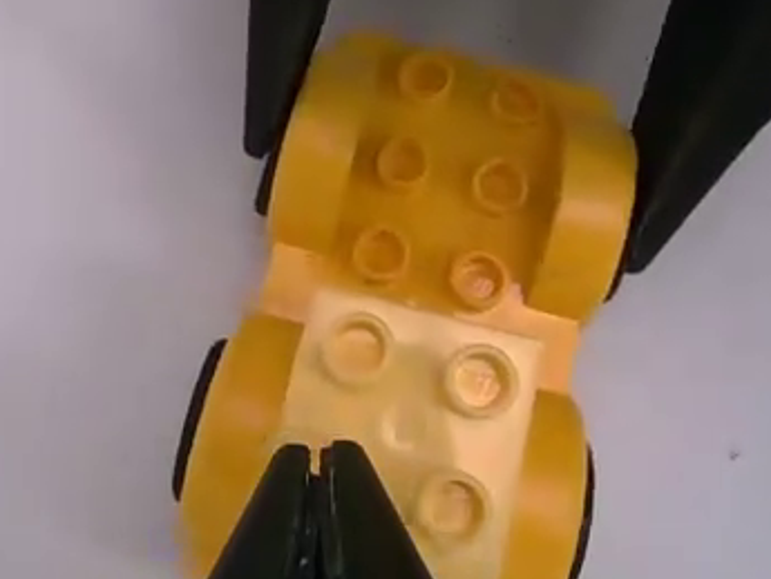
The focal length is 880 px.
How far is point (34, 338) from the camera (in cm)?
15.8
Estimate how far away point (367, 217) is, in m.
0.141
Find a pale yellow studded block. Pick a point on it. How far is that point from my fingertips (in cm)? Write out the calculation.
Where the fingertips would meet: at (314, 492), depth: about 9.5 cm
Pale yellow studded block: at (427, 390), depth: about 11.5 cm
Ahead = object depth - fingertip depth = 11.5 - 9.5 = 2.0 cm
Right of the fingertips: about 1.5 cm
Down from the fingertips: about -0.6 cm
Distance = sqrt(ahead^2 + right^2 + down^2) = sqrt(2.0^2 + 1.5^2 + (-0.6)^2) = 2.6 cm
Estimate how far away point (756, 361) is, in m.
0.156
